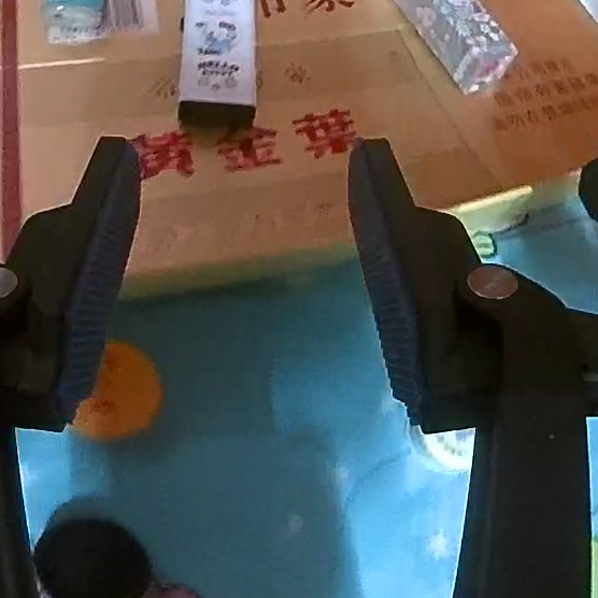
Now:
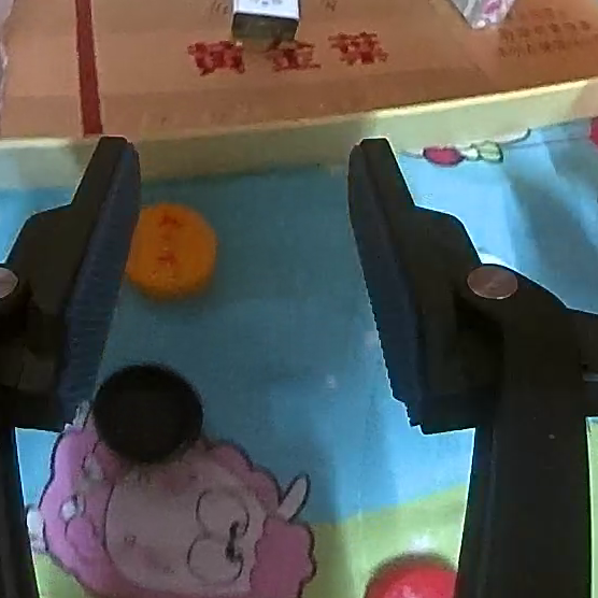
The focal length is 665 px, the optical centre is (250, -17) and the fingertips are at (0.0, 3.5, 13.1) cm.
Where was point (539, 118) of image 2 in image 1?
[538, 204]
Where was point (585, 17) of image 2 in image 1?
[593, 68]
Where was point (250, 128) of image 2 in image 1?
[194, 256]
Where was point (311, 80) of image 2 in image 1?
[270, 180]
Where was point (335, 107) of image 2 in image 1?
[296, 218]
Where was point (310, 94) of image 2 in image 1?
[268, 200]
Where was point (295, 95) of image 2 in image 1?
[250, 202]
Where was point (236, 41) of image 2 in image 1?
[184, 131]
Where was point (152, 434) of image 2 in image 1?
[98, 582]
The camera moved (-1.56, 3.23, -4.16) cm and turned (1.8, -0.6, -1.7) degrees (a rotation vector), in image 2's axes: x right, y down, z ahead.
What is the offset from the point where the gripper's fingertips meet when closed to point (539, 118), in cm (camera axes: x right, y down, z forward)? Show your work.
Match in image 1: (538, 204)
Lens distortion: too large to triangulate
Depth by eye ≈ 24.5 cm
Right of the camera ≈ 11.6 cm
Down from the camera ≈ 5.4 cm
From the fingertips = (right, down, depth) − fingertips = (11.6, 5.4, 24.5) − (0.0, 3.5, 13.1) = (11.6, 1.9, 11.4) cm
Is that point where the fingertips would close? no
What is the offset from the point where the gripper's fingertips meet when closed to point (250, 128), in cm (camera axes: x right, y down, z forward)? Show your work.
Match in image 1: (194, 256)
Lens distortion: too large to triangulate
Depth by eye ≈ 19.7 cm
Right of the camera = (x − centre x) × depth / focal length = (250 − 250) × 19.7 / 665 = 0.0 cm
Down from the camera = (y − centre y) × depth / focal length = (128 − (-17)) × 19.7 / 665 = 4.3 cm
From the fingertips = (right, down, depth) − fingertips = (0.0, 4.3, 19.7) − (0.0, 3.5, 13.1) = (0.0, 0.8, 6.6) cm
Is that point where the fingertips would close? no
